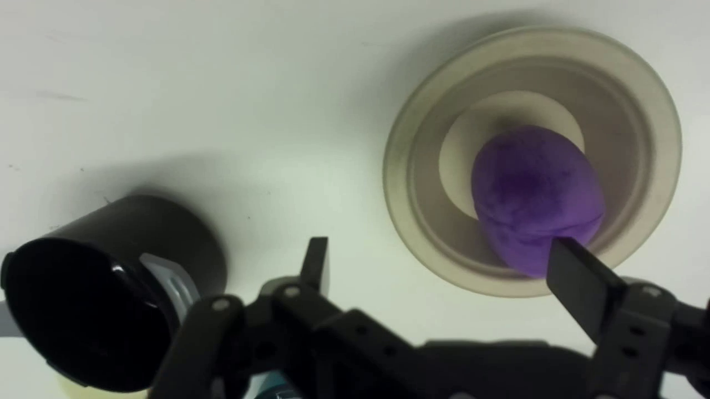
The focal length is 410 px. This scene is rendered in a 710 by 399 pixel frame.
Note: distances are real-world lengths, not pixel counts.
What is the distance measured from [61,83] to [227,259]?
0.167m

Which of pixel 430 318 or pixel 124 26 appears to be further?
pixel 430 318

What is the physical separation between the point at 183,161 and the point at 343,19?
0.490 ft

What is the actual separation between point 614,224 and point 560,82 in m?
0.095

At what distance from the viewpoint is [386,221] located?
292 mm

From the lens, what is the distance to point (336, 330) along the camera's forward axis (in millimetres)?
92

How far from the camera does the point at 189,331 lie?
3.87 inches

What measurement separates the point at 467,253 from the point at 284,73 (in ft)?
0.538

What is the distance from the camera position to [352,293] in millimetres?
318

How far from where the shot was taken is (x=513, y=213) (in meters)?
0.202

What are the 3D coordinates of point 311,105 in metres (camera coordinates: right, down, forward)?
(-0.030, -0.063, 0.266)

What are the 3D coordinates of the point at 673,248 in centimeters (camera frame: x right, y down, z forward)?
(21.4, 3.2, 27.5)

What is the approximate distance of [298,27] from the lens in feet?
0.815

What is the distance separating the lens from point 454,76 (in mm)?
234

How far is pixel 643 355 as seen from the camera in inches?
3.29

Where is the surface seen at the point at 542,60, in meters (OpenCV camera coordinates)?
(0.103, -0.078, 0.225)

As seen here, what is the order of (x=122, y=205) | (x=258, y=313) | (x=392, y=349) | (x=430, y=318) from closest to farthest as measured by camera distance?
(x=392, y=349) < (x=258, y=313) < (x=122, y=205) < (x=430, y=318)

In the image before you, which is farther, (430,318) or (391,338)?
(430,318)

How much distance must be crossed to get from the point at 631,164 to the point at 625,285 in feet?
0.489

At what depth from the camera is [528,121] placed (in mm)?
250

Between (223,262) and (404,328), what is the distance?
0.497 ft

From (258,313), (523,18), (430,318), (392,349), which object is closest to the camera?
(392,349)

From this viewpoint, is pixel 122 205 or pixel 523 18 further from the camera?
pixel 122 205
